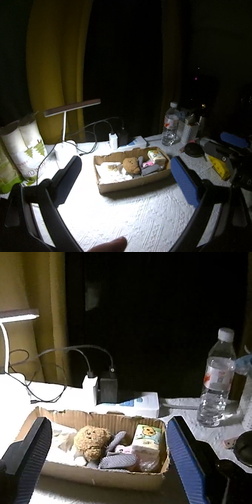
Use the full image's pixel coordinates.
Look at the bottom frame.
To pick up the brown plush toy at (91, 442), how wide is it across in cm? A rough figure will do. 6 centimetres.
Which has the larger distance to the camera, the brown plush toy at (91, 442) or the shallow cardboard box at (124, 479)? The brown plush toy.
